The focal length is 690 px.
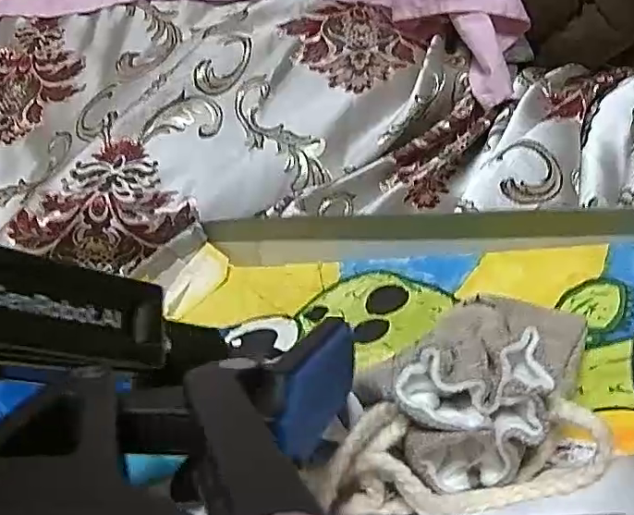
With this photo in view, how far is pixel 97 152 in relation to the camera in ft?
1.799

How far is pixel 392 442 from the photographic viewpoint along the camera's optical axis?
159 millimetres

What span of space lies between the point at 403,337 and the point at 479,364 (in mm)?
159

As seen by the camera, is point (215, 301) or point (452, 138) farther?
point (452, 138)

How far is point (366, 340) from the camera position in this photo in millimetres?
334

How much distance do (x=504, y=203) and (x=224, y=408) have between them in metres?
0.337

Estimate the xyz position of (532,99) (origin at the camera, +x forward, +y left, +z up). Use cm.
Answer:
(55.1, -18.1, 13.4)

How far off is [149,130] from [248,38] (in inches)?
4.71

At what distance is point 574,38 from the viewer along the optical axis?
1.934ft

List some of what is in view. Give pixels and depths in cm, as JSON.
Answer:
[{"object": "crumpled beige pouch", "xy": [486, 389], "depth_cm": 15.9}]

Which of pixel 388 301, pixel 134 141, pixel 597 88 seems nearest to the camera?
pixel 388 301

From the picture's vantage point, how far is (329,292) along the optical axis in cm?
38.2

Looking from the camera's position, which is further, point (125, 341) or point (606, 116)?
point (606, 116)

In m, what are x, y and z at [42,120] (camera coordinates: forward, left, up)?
(0.619, 0.270, 0.120)

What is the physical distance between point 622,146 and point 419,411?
32.7cm

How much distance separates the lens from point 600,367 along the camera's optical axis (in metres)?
0.252

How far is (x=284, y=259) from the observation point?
42.1 centimetres

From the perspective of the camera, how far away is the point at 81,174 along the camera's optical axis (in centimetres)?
53.1
